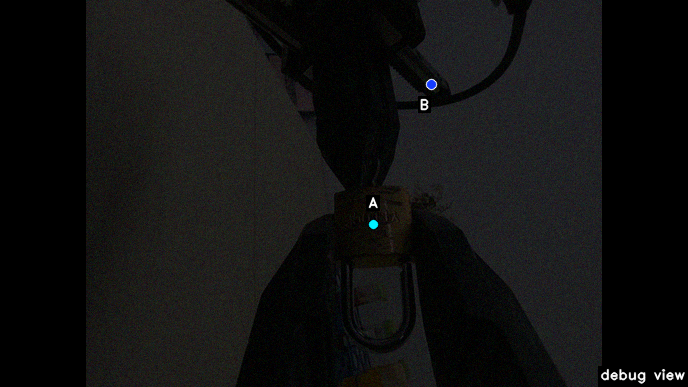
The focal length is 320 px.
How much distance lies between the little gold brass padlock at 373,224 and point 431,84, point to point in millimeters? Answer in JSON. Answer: {"estimate_mm": 95}
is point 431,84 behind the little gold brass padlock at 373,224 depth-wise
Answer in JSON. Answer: {"estimate": true}
